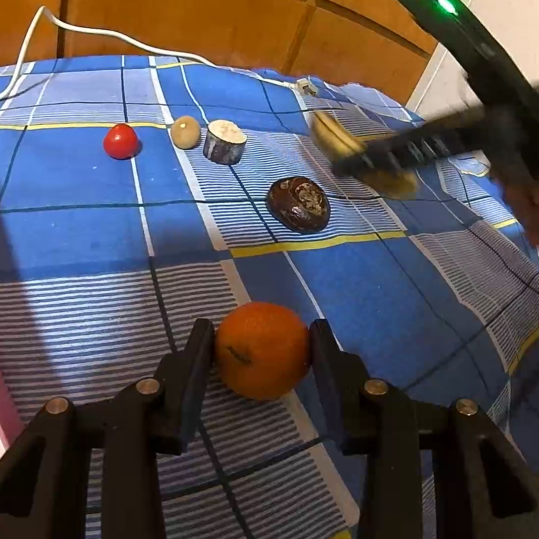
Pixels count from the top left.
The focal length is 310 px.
Ignoring how they appear in the image, which is smaller: the dark brown fruit seen at <299, 204> or the red tomato seen at <121, 141>?
A) the red tomato
B) the dark brown fruit
Answer: A
To get to the orange seen at <263, 351> in this view, which way must the red tomato seen at <121, 141> slide, left or right?
A) left
B) right
Answer: B
Given that the red tomato seen at <121, 141> won't move, must the dark brown fruit seen at <299, 204> go left or right to reach it?
A) right
B) left
Answer: B
Look at the dark brown fruit seen at <299, 204>. Is the orange seen at <263, 351> closer to the camera than that, or farther?
A) farther
B) closer
Answer: B
Camera-relative depth: does the red tomato seen at <121, 141> move closer or farther to get to the orange seen at <263, 351>?
A) farther
B) closer
Answer: B
Up or down: where is the orange seen at <263, 351> in the image relative to the dark brown fruit seen at <299, 204>?
A) up
B) down
Answer: B
With the red tomato seen at <121, 141> as the reference, is the orange seen at <263, 351> down or up on screen?
A) down
B) up
Answer: A
